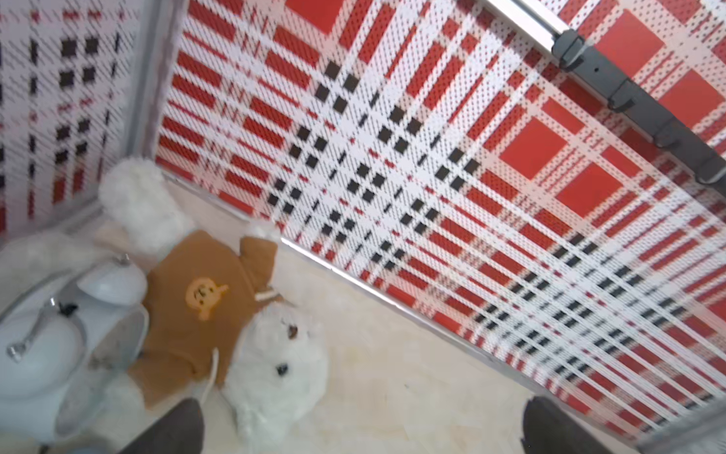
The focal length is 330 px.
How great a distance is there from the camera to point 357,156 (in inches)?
20.73

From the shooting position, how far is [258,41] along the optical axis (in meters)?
0.456

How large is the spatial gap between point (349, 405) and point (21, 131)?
0.467 m

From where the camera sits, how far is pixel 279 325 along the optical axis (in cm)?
32.6

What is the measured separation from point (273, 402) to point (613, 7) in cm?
55.1

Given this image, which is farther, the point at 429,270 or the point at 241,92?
the point at 429,270

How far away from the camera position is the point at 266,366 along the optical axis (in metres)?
0.319

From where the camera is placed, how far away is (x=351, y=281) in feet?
1.954

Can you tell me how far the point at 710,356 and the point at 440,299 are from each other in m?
0.527

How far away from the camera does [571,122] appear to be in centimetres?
46.5

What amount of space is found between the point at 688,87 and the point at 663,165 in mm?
107

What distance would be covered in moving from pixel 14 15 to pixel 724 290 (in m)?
1.001

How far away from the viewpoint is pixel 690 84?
0.411m

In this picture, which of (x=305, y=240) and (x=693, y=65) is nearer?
(x=693, y=65)

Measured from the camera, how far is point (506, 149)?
0.494 meters

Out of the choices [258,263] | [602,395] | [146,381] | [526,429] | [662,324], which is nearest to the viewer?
[526,429]

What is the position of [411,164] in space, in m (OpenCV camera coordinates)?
(0.076, -0.092, 0.523)

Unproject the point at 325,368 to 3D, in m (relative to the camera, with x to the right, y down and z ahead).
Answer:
(-0.041, 0.147, 0.363)

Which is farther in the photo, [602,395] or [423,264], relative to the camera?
[602,395]

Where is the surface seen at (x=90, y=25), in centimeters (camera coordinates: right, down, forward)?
(-30.3, -20.9, 36.5)

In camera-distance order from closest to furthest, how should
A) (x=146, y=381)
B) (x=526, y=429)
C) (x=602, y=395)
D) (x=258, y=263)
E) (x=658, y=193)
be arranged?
(x=526, y=429) < (x=146, y=381) < (x=258, y=263) < (x=658, y=193) < (x=602, y=395)

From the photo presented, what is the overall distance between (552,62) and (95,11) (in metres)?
0.544

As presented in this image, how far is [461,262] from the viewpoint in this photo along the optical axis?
60.6 cm
